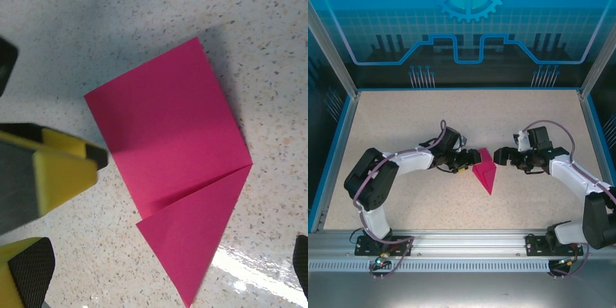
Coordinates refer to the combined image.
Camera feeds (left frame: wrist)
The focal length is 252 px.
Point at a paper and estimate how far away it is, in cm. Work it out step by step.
Pixel: (176, 167)
Edge pixels: (137, 67), (218, 243)
Span in pixels = √((218 - 137)² + (243 - 67)²) = 194 px
True span ≈ 14.5 cm
Depth = focal length · true span / span in pixels = 252 · 14.5 / 194 = 18.8 cm
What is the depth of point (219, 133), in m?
0.180
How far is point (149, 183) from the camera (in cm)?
19.5
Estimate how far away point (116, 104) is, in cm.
18.9
